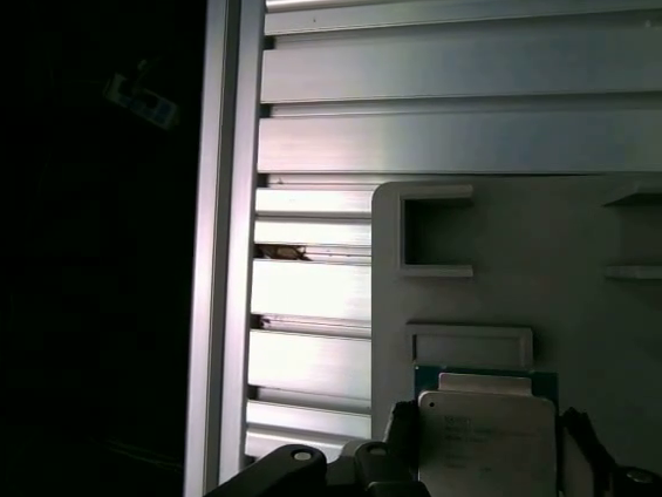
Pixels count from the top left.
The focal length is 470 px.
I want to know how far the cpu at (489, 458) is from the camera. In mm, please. Somewhere near 119 millimetres.
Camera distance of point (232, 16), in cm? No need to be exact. I'd estimate 25 centimetres.
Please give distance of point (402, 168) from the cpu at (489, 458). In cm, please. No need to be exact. Somewhere around 15 centimetres.
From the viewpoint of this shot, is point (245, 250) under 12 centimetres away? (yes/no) no
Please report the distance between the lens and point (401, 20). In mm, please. Around 238 millimetres.
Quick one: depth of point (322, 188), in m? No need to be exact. Point (322, 188) sits about 0.25 metres away.
